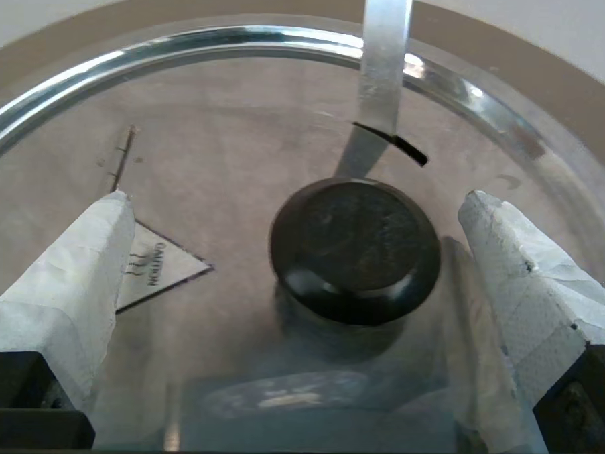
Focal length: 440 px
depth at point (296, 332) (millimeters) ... 123
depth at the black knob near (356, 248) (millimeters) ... 112
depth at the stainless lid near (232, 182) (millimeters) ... 151
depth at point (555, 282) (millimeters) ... 102
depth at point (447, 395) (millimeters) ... 118
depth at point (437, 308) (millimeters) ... 129
